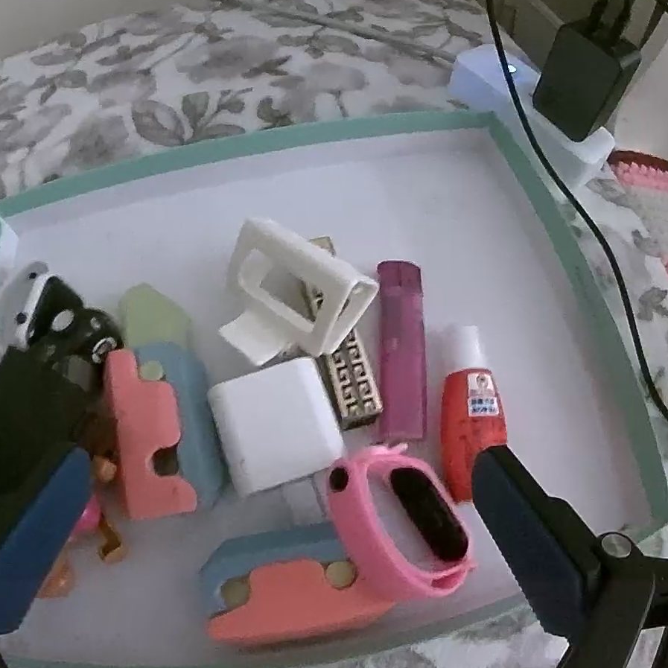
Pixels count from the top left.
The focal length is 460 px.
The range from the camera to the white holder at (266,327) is 176 mm.
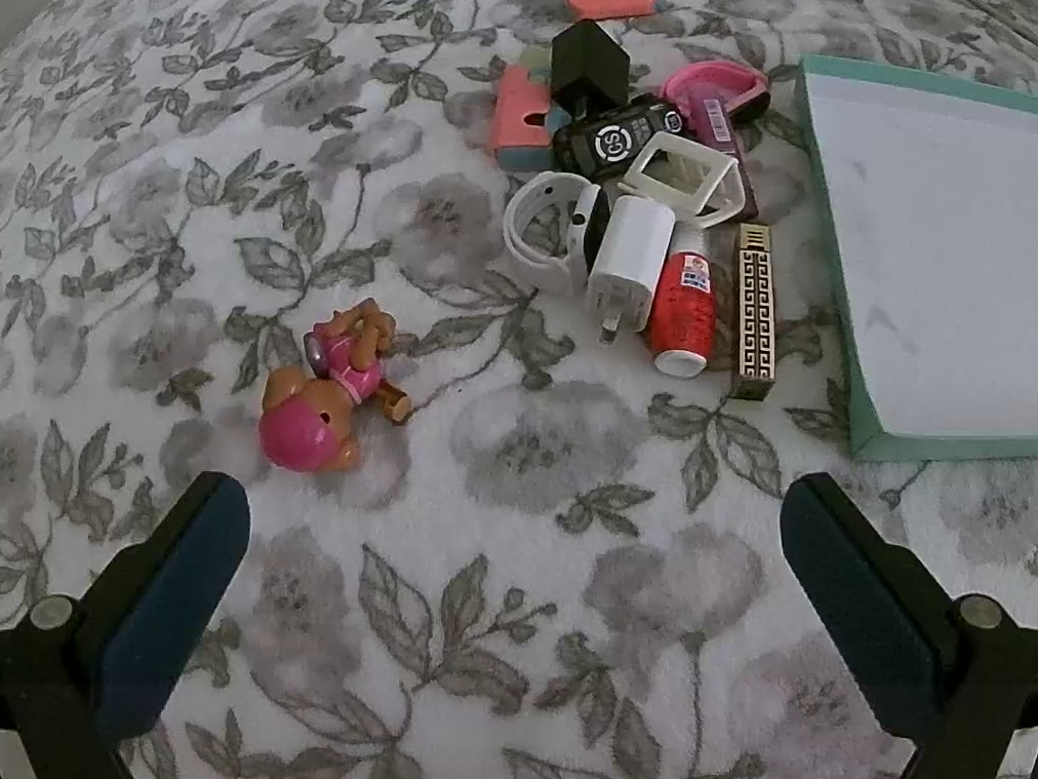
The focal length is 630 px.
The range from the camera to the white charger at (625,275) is 246 mm.
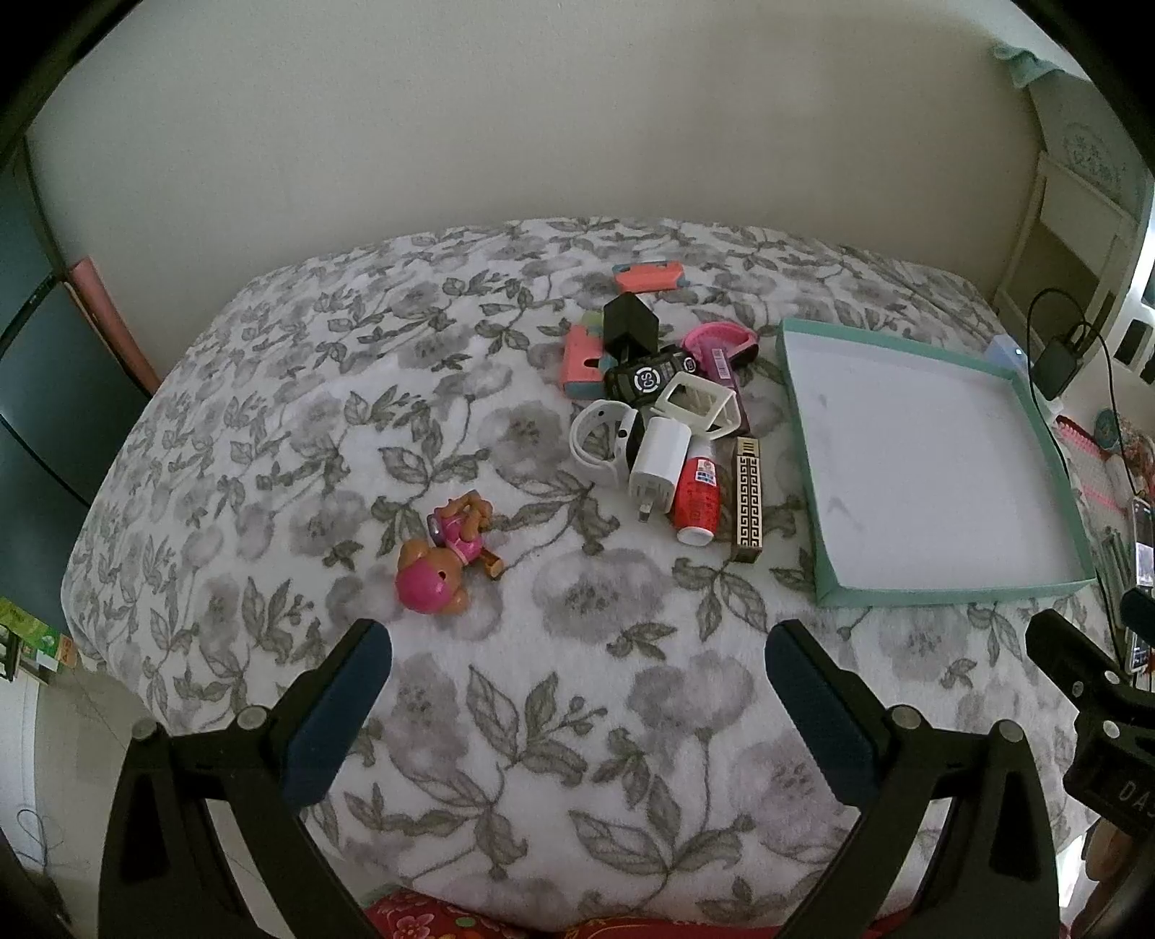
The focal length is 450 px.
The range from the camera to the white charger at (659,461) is 247 mm.
